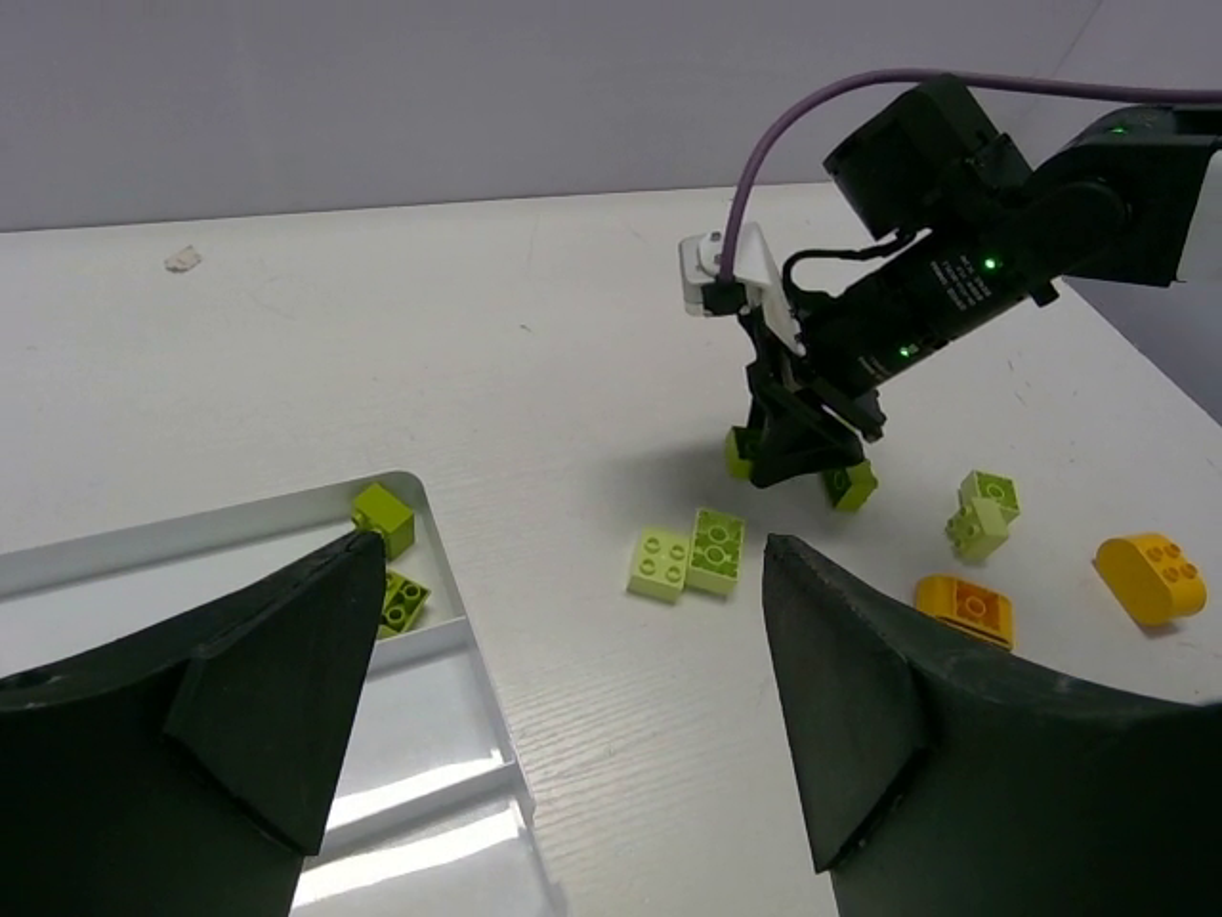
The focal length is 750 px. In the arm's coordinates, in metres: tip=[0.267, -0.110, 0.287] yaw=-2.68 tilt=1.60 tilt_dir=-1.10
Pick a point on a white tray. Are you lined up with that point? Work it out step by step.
White tray: pixel (430, 835)
Going straight down, the gripper lands at: (476, 873)
Offset right in the image ≈ -0.024 m
Offset up in the image ≈ 0.015 m
Image right, in the arm's axes = (cos(yaw), sin(yaw)) = (cos(-2.68), sin(-2.68)) = (-0.895, -0.445)
Image up, in the arm's axes = (-sin(yaw), cos(yaw)) = (0.445, -0.895)
Move = offset right · image right + offset up · image up = -0.024 · (-0.895, -0.445) + 0.015 · (0.445, -0.895) = (0.028, -0.003) m
Goal = tip + move = (0.267, -0.110) + (0.028, -0.003) = (0.295, -0.113) m
Length of the move = √(0.028² + (-0.003)²) = 0.028 m
Lined up (within 0.02 m)? 0.028 ≥ 0.02, so no
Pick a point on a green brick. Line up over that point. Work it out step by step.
Green brick: pixel (718, 533)
Going straight down, the gripper lands at: (476, 873)
Offset right in the image ≈ 0.131 m
Offset up in the image ≈ 0.197 m
Image right, in the arm's axes = (cos(yaw), sin(yaw)) = (cos(-2.68), sin(-2.68)) = (-0.895, -0.445)
Image up, in the arm's axes = (-sin(yaw), cos(yaw)) = (0.445, -0.895)
Move = offset right · image right + offset up · image up = 0.131 · (-0.895, -0.445) + 0.197 · (0.445, -0.895) = (-0.030, -0.235) m
Goal = tip + move = (0.267, -0.110) + (-0.030, -0.235) = (0.237, -0.345) m
Length of the move = √((-0.030)² + (-0.235)²) = 0.237 m
Already lined up (within 0.02 m)? 0.237 ≥ 0.02, so no
